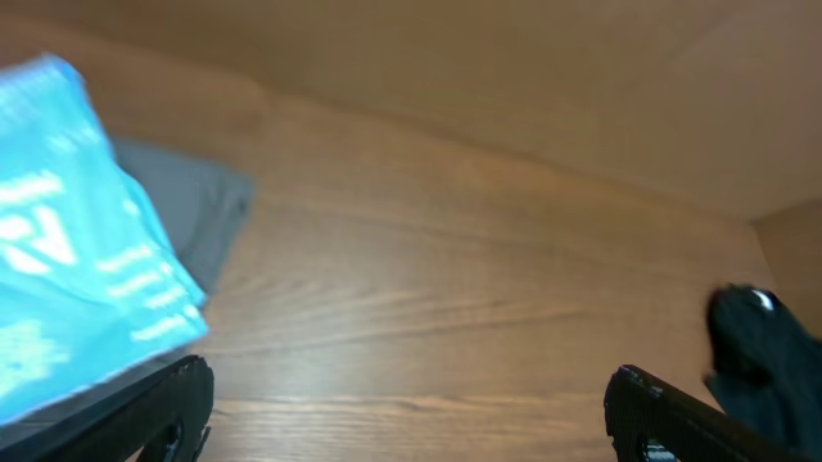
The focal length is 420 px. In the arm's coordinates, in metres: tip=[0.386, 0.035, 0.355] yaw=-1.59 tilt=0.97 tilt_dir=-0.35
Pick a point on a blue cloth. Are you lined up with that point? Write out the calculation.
Blue cloth: pixel (100, 295)
Going straight down, the gripper lands at: (243, 413)
Gap right in the image ≈ -0.121 m
Gap up in the image ≈ 0.076 m
Image right, in the arm's axes = (cos(yaw), sin(yaw)) = (cos(-1.59), sin(-1.59)) = (-0.019, -1.000)
Image up, in the arm's axes = (-sin(yaw), cos(yaw)) = (1.000, -0.019)
Move = gap right · image right + gap up · image up = -0.121 · (-0.019, -1.000) + 0.076 · (1.000, -0.019) = (0.078, 0.120) m
Goal = tip + move = (0.386, 0.035) + (0.078, 0.120) = (0.464, 0.155) m
Length of the move = √(0.078² + 0.120²) = 0.143 m
Lined up (within 0.02 m)? 0.143 ≥ 0.02, so no
